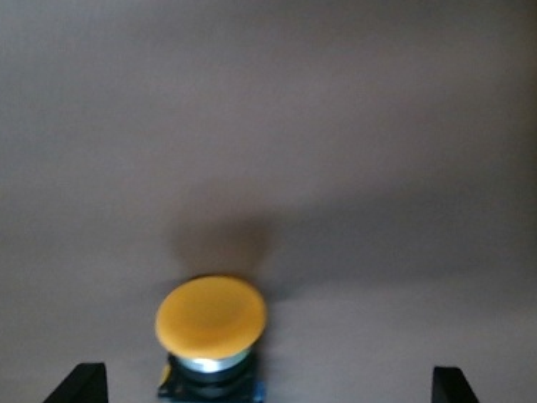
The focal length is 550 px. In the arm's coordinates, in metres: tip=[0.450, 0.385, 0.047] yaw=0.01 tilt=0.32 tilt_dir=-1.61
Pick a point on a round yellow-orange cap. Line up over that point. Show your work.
Round yellow-orange cap: at (212, 318)
Spot straight below the gripper: (285, 273)
Error right in the picture ≈ -0.024 m
Error up in the picture ≈ -0.004 m
Picture right, in the arm's axes = (cos(yaw), sin(yaw)) = (cos(0.01), sin(0.01)) = (1.000, 0.010)
Picture up, in the arm's axes = (-sin(yaw), cos(yaw)) = (-0.010, 1.000)
Move = error right × picture right + error up × picture up = -0.024 × (1.000, 0.010) + (-0.004) × (-0.010, 1.000) = (-0.024, -0.004) m
Goal = tip + move = (0.450, 0.385) + (-0.024, -0.004) = (0.426, 0.381) m
Distance to move = √((-0.024)² + (-0.004)²) = 0.024 m
Lined up to begin with (within 0.02 m)? 0.024 ≥ 0.02, so no
